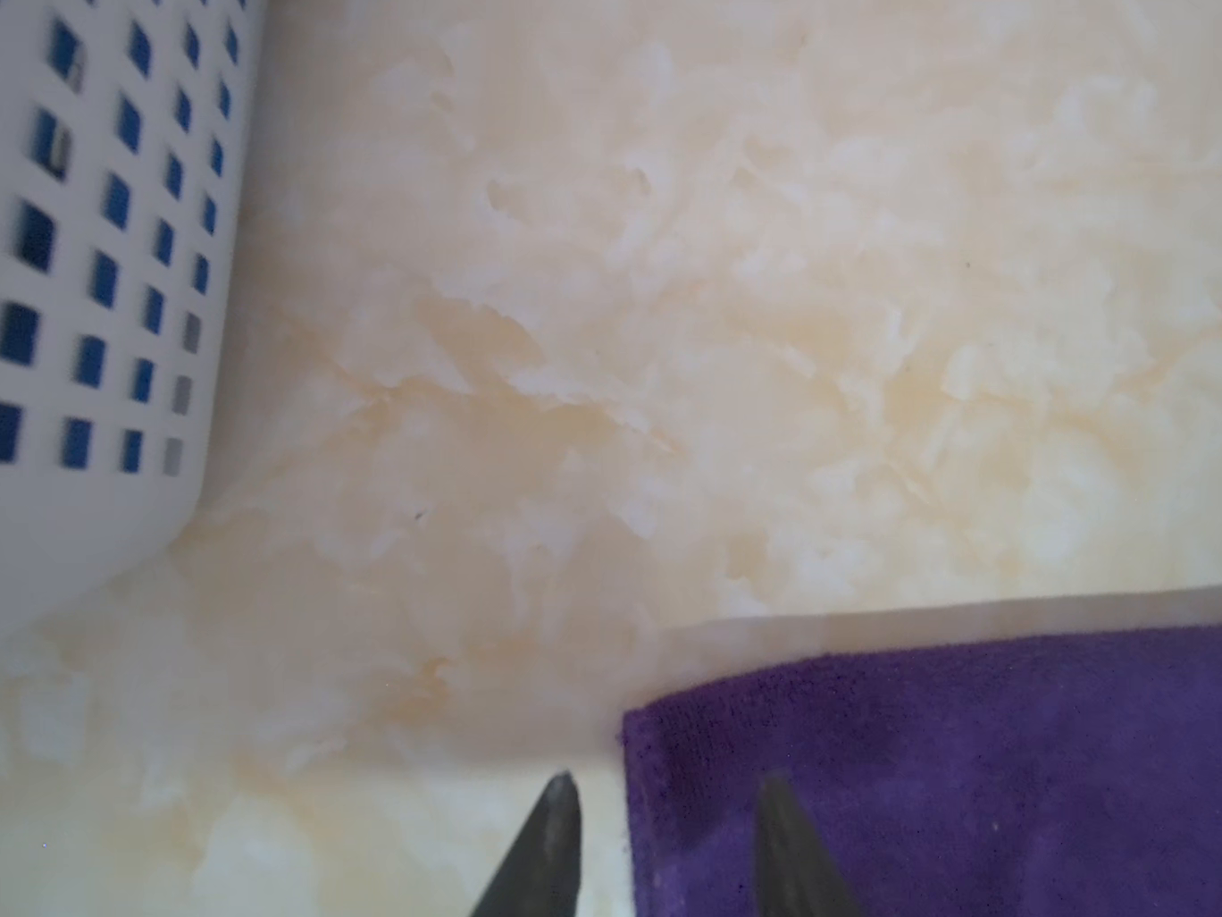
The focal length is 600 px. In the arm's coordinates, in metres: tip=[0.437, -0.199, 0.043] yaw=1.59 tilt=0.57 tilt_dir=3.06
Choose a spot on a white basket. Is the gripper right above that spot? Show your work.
White basket: at (13, 539)
Spot straight below the gripper: (648, 746)
Offset right in the image ≈ -0.078 m
Offset up in the image ≈ 0.041 m
Image right, in the arm's axes = (cos(yaw), sin(yaw)) = (cos(1.59), sin(1.59)) = (-0.019, 1.000)
Image up, in the arm's axes = (-sin(yaw), cos(yaw)) = (-1.000, -0.019)
Move = offset right × image right + offset up × image up = -0.078 × (-0.019, 1.000) + 0.041 × (-1.000, -0.019) = (-0.040, -0.079) m
Target = tip + move = (0.437, -0.199) + (-0.040, -0.079) = (0.397, -0.278) m
Length of the move = √((-0.040)² + (-0.079)²) = 0.089 m
Lined up (within 0.02 m)? 0.089 ≥ 0.02, so no
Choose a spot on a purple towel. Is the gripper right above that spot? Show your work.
Purple towel: at (1130, 816)
Spot straight below the gripper: (648, 746)
Offset right in the image ≈ 0.103 m
Offset up in the image ≈ -0.015 m
Image right, in the arm's axes = (cos(yaw), sin(yaw)) = (cos(1.59), sin(1.59)) = (-0.019, 1.000)
Image up, in the arm's axes = (-sin(yaw), cos(yaw)) = (-1.000, -0.019)
Move = offset right × image right + offset up × image up = 0.103 × (-0.019, 1.000) + (-0.015) × (-1.000, -0.019) = (0.013, 0.103) m
Target = tip + move = (0.437, -0.199) + (0.013, 0.103) = (0.450, -0.096) m
Length of the move = √(0.013² + 0.103²) = 0.104 m
Lined up (within 0.02 m)? 0.104 ≥ 0.02, so no
